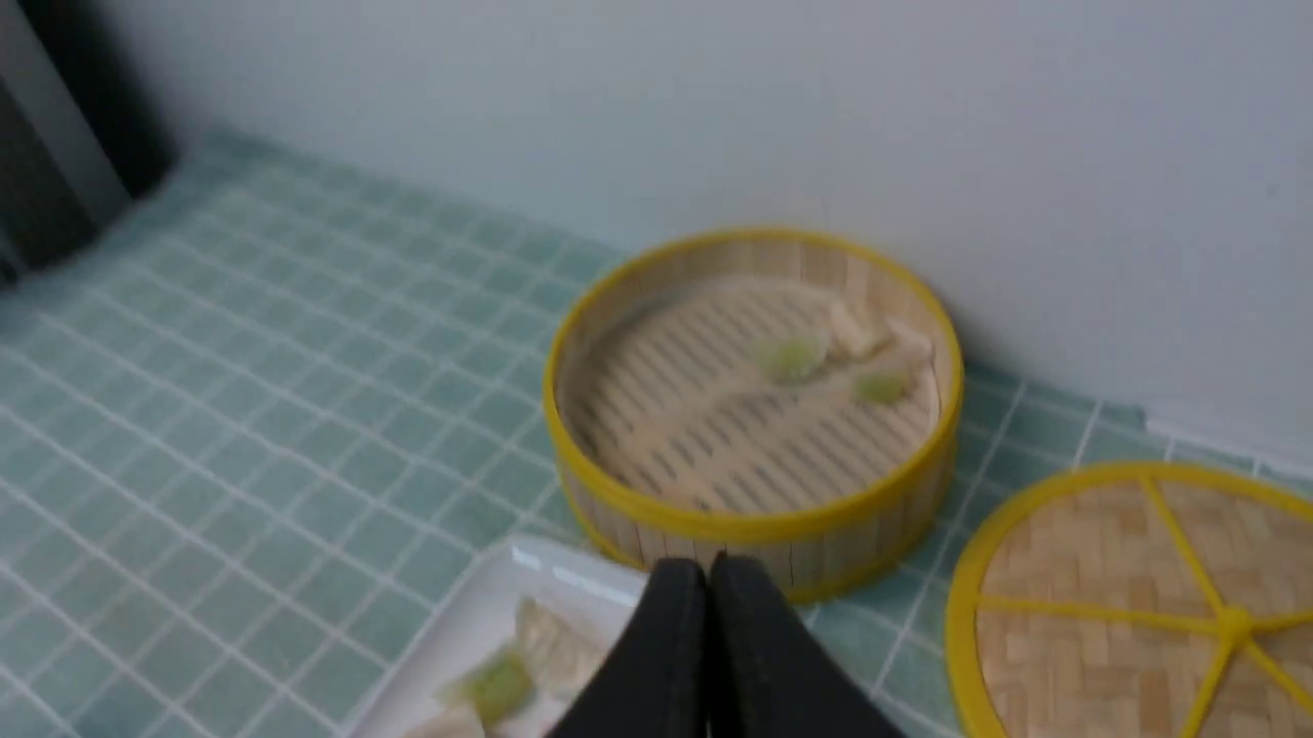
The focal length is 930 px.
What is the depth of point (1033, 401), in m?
0.633
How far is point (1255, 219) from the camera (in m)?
0.490
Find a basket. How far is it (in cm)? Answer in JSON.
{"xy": [754, 522], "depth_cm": 48.2}
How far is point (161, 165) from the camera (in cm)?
104.0
